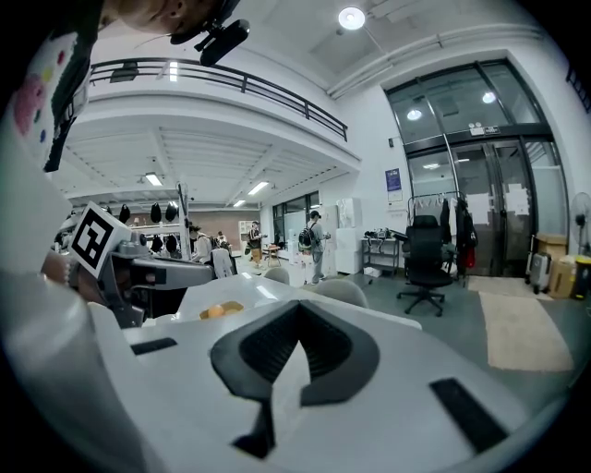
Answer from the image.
the surface at x=339, y=230 z-depth	2.98 metres
estimated depth of the surface at x=235, y=237	4.93 metres
the surface at x=336, y=239 camera range	3.05 metres
larger camera distance the surface at x=274, y=234 or the surface at x=368, y=223	the surface at x=274, y=234
